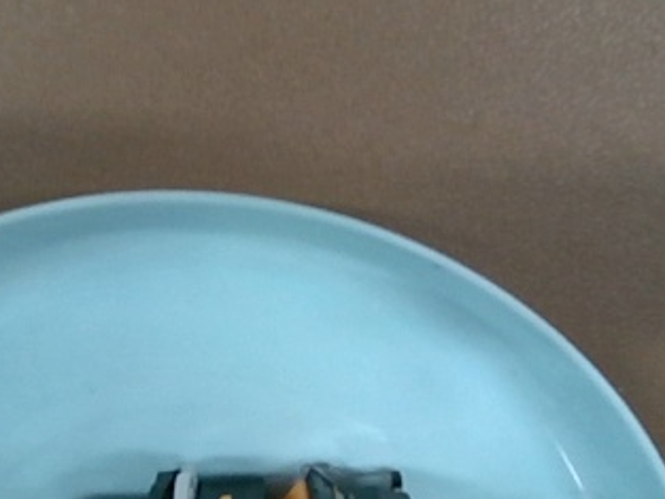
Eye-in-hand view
Checking: how far is the point at (264, 190) from my camera right now? A rough figure will do. Don't use digits.
fifteen centimetres

How far off is the pale blue plate at pixel (126, 328) from whoever took this picture? A rough figure will do. Don't use digits.
fourteen centimetres

What depth does the camera see the point at (598, 134) at? A rough figure will do. Don't use digits.
fifteen centimetres

So how far is the pale blue plate at pixel (126, 328) from the point at (598, 134)? A rough figure will do. Don't use digits.
nine centimetres

At what distance from the camera does the point at (368, 92) appear? A rough figure will do. Don't use digits.
fourteen centimetres

